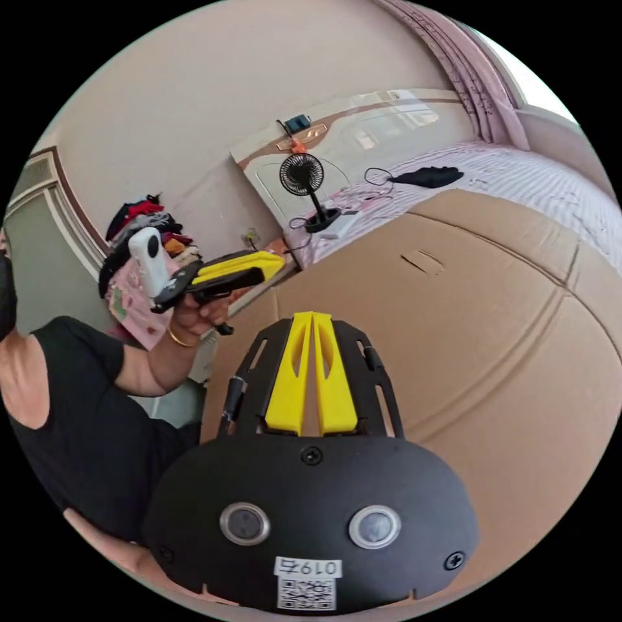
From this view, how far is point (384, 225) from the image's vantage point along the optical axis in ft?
1.834

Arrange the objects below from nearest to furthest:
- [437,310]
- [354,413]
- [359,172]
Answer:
[354,413]
[437,310]
[359,172]

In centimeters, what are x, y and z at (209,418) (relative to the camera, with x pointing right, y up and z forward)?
(-26.9, -26.8, 39.1)

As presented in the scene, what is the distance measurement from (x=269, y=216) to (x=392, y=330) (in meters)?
1.283

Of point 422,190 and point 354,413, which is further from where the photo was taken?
point 422,190

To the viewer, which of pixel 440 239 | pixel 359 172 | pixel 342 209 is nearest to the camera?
pixel 440 239

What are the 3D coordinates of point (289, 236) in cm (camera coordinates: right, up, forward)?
(-13.0, 46.8, 100.3)

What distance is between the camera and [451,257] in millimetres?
320

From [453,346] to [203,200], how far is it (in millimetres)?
1612

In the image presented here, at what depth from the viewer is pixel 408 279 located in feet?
1.154

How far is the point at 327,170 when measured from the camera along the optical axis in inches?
37.16

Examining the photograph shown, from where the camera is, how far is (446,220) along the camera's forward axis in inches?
16.07

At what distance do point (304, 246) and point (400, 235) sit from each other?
44.0cm

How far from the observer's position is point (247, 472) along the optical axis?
3.8 centimetres

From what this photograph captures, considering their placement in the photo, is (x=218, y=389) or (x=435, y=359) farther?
(x=218, y=389)

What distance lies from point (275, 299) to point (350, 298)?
0.276 metres

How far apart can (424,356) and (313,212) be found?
991 mm

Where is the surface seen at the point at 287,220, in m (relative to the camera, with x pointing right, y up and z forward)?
(-0.157, 0.637, 1.115)

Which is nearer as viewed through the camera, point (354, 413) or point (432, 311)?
point (354, 413)

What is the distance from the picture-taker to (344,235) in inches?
26.17

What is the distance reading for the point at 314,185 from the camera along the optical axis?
0.751 m

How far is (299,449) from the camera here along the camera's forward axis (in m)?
0.046

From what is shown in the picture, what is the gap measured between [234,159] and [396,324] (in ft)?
4.437
